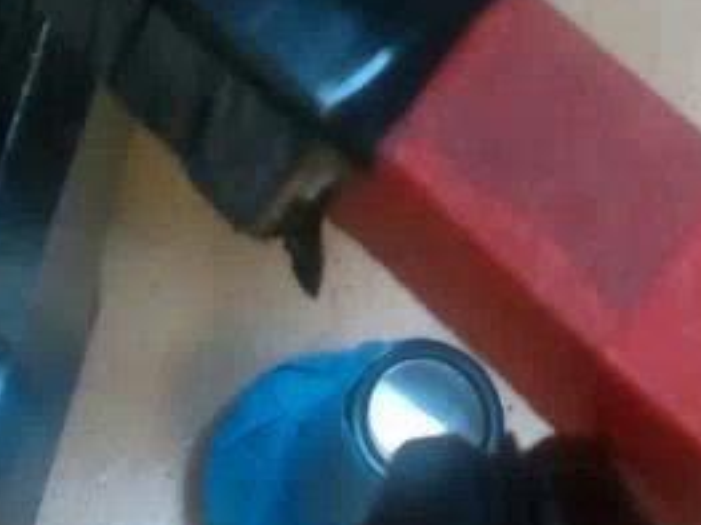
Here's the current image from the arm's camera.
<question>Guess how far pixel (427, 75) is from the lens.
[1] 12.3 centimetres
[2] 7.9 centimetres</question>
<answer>1</answer>
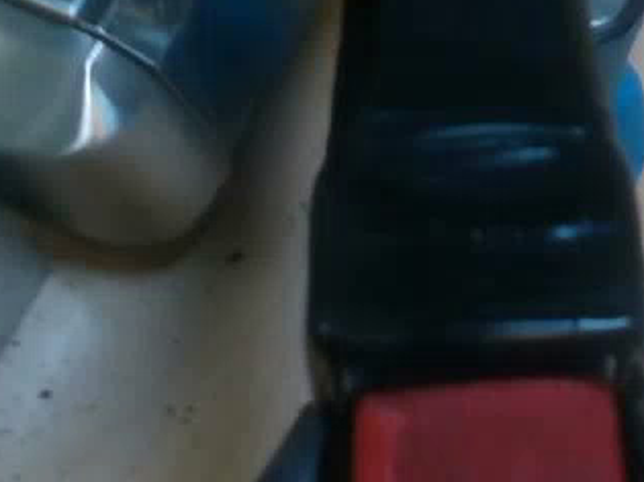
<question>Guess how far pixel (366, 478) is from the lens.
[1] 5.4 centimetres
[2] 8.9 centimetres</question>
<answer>2</answer>
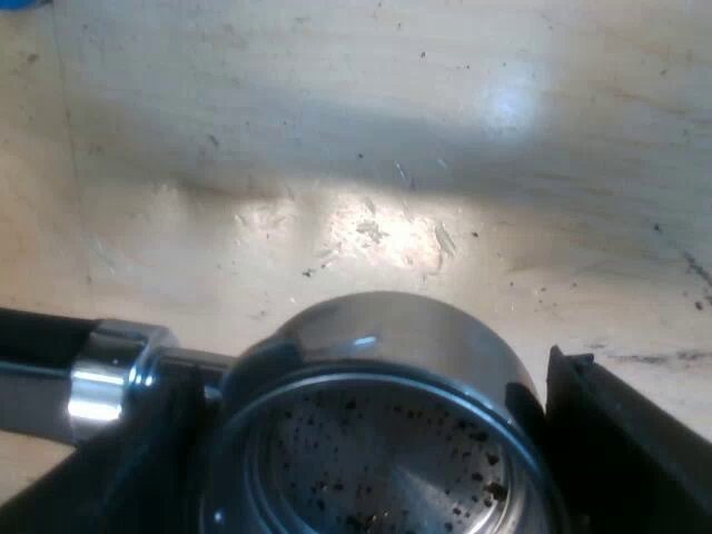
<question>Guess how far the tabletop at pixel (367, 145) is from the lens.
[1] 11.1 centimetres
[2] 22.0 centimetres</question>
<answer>2</answer>
